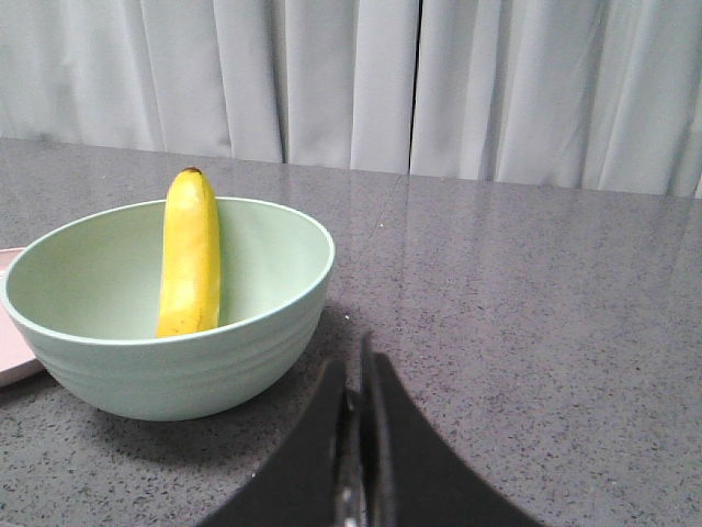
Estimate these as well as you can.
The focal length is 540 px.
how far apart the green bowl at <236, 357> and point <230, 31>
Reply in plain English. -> Straight line: 60.9 cm.
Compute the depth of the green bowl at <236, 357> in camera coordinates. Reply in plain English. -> It's 28.2 cm away.
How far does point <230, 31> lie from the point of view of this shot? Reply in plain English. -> It's roughly 76.0 cm from the lens.
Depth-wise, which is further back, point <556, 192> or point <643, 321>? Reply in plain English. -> Point <556, 192>, by depth.
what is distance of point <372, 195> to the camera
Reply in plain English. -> 72.0 cm, roughly.
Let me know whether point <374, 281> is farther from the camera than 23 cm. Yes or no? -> yes
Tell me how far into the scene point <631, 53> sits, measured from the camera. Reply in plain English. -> I'd estimate 66.8 cm.
